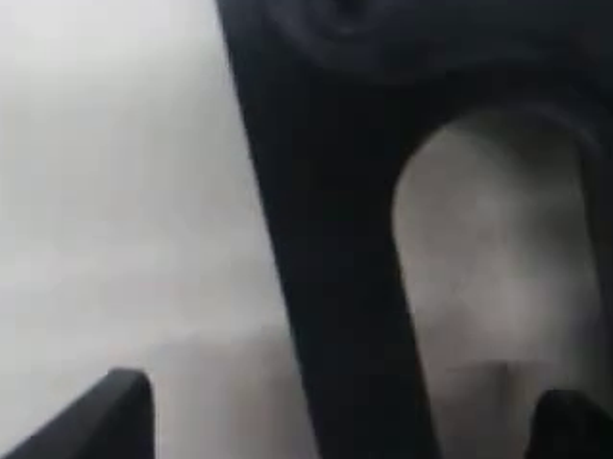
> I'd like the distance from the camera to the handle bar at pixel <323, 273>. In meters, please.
~0.102 metres
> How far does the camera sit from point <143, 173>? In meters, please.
~0.134 metres
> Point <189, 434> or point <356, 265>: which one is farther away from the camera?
point <189, 434>
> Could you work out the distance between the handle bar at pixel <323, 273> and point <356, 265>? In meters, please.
~0.004 metres
